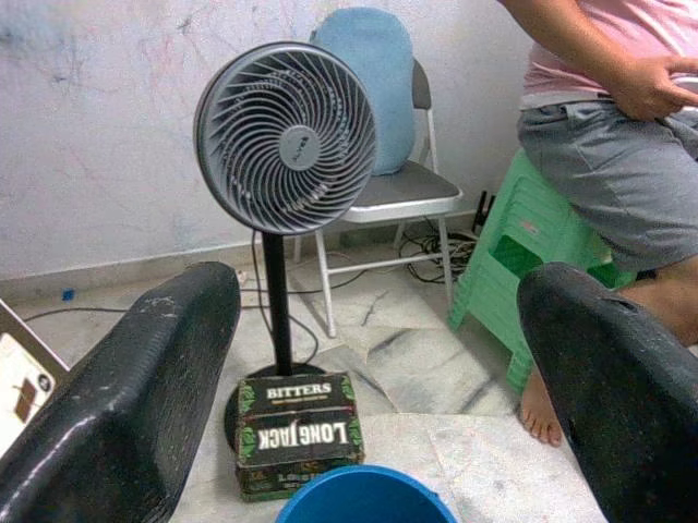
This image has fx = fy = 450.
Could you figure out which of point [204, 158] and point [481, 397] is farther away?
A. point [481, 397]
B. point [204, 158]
A. point [481, 397]
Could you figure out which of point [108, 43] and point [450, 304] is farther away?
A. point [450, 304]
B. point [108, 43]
A. point [450, 304]
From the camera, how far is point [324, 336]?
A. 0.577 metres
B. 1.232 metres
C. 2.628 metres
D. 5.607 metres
B. 1.232 metres
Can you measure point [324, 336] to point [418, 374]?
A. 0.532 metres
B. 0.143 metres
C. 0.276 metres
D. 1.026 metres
C. 0.276 metres
